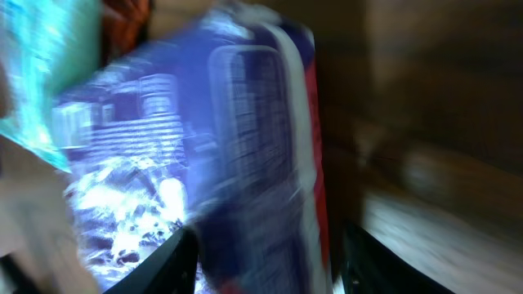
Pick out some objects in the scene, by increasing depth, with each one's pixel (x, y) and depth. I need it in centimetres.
- teal plastic package: [49, 47], 12.9 cm
- brown package: [124, 21], 14.6 cm

